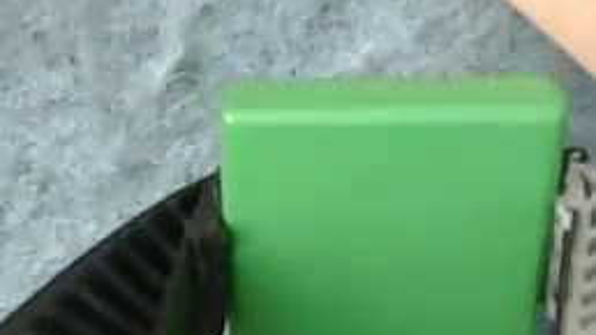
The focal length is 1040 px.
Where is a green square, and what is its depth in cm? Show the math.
Location: (389, 204)
Edge pixels: (227, 225), (550, 225)
Apparent size = 550 - 227 = 323 px
Actual size ~ 3.7 cm
Distance = focal length * actual size / apparent size = 1040 * 3.7 / 323 = 11.9 cm
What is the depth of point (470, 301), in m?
0.123
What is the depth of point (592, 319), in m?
0.097
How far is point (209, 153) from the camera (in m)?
0.167
